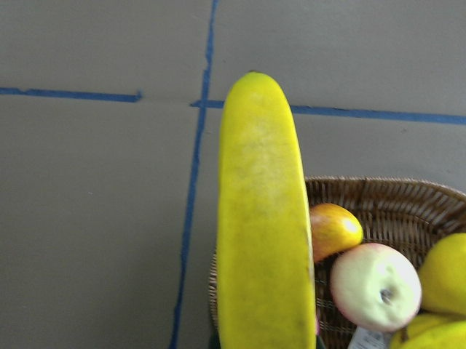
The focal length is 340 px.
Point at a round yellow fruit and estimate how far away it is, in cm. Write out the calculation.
Position in the image: (336, 228)
Edge pixels: (334, 204), (338, 251)
Size in pixels = √((338 - 334)² + (251 - 204)²) = 47 px
Real size ≈ 4.8 cm
Depth = focal length · real size / size in pixels = 340 · 4.8 / 47 = 34.7 cm
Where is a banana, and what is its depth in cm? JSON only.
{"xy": [266, 292], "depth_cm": 10.9}
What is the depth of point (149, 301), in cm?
41.5
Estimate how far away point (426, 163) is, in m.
0.39
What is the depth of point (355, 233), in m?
0.34
